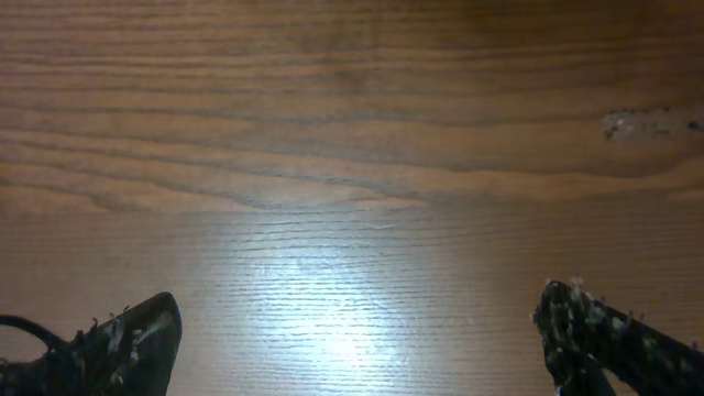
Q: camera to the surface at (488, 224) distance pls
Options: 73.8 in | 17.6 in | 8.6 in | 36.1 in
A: 8.6 in
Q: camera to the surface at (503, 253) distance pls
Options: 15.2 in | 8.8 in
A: 8.8 in
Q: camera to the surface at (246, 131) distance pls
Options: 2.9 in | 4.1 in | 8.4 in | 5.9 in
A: 8.4 in
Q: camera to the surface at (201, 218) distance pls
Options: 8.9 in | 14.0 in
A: 8.9 in
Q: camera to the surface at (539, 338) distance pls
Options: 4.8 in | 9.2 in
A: 9.2 in
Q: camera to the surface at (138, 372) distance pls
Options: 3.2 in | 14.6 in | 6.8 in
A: 3.2 in
